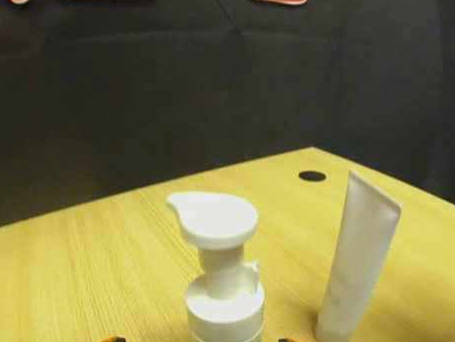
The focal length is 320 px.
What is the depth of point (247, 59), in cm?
53.7
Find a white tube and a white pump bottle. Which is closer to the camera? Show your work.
White tube: at (369, 216), depth ≈ 19.2 cm
White pump bottle: at (215, 213), depth ≈ 14.4 cm
Comparison: 14.4 < 19.2
Closer to the camera: white pump bottle
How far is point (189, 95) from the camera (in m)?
0.538
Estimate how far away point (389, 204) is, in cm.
17.3
